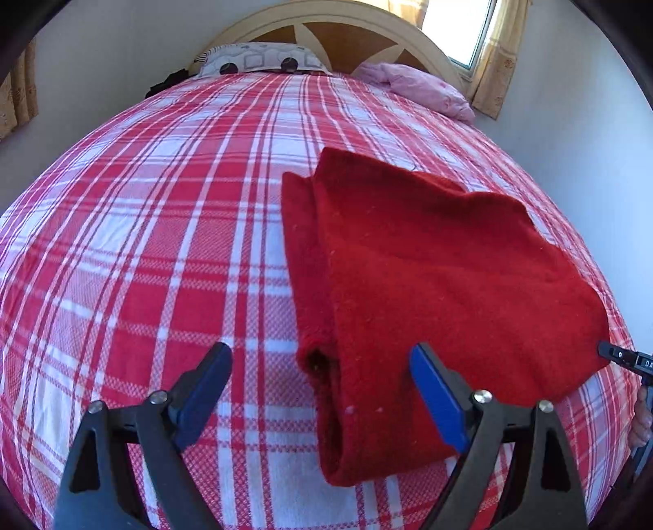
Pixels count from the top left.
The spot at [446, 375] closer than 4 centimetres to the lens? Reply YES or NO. NO.
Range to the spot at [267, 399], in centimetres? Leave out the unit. 11.7
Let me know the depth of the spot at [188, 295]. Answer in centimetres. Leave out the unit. 14.5
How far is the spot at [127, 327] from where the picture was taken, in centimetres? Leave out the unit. 12.1
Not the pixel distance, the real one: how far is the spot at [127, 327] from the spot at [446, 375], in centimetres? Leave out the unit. 17.4
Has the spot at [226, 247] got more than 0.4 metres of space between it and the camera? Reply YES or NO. NO.
